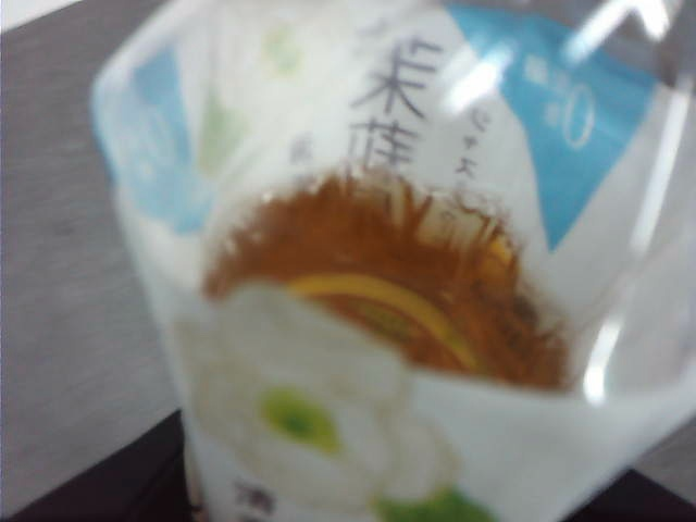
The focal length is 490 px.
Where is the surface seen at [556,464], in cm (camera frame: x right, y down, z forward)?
(3.1, 3.1, 7.7)

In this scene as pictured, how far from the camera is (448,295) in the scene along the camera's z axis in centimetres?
20.6

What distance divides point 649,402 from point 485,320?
0.073 m

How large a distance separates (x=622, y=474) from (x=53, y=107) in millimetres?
550

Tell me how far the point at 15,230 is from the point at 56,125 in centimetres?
11.3

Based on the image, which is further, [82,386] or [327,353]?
[82,386]

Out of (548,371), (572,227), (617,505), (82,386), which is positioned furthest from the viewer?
(82,386)

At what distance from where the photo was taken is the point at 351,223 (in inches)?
8.79

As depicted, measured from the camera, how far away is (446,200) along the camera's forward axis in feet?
0.774

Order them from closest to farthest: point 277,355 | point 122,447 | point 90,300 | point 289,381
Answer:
point 289,381, point 277,355, point 122,447, point 90,300

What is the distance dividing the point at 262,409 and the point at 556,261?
178 millimetres

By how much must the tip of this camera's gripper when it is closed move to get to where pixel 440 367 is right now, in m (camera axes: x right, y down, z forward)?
(0.031, 0.011, 0.065)

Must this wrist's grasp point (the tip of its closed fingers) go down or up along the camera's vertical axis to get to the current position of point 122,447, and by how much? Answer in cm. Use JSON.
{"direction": "down", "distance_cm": 8.9}

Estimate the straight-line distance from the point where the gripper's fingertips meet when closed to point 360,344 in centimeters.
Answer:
4.0

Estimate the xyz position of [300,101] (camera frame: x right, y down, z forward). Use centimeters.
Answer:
(-2.9, -8.3, 25.6)

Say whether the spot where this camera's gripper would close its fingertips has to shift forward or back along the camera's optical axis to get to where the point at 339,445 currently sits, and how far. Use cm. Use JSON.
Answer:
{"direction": "back", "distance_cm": 5.3}

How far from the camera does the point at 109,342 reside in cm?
35.3

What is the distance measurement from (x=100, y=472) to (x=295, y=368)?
0.217 ft

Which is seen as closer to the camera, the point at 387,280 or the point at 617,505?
the point at 617,505

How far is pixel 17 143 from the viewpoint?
461 millimetres

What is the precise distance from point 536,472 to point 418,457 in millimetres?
22

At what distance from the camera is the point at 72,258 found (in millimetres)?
391

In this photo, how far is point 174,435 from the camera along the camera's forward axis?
0.290ft

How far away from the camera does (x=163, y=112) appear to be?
24.6 cm

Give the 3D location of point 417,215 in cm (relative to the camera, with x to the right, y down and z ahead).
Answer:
(2.8, -2.1, 22.8)

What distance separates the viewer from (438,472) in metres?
0.067

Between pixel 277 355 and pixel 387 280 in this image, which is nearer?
pixel 277 355
